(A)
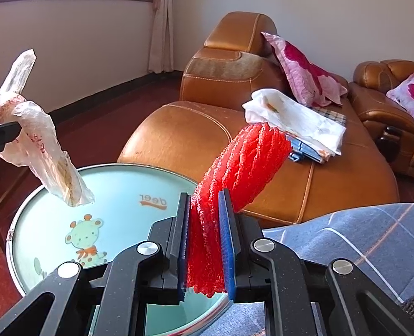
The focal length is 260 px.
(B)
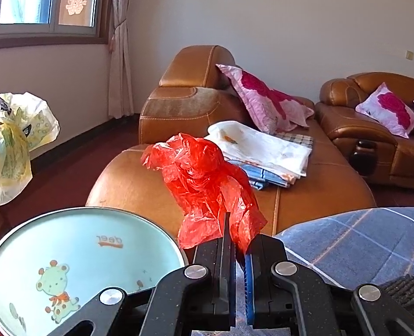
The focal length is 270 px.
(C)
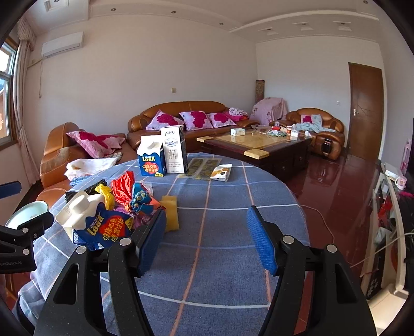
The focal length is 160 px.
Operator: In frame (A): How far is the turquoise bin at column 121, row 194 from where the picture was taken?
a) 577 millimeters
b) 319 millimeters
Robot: b
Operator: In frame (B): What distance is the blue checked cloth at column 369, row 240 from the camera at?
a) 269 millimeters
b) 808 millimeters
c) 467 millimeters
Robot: a
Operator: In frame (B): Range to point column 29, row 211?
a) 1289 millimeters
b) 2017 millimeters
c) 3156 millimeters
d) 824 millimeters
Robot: a
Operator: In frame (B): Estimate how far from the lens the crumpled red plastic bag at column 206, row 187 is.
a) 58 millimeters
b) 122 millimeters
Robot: b
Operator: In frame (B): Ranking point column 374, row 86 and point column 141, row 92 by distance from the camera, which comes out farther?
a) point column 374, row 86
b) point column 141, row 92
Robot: b
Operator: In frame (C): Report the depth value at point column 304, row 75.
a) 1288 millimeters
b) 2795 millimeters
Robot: b
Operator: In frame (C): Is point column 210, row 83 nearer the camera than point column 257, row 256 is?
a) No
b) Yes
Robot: a
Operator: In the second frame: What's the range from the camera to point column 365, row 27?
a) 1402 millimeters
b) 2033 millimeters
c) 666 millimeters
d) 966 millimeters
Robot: b
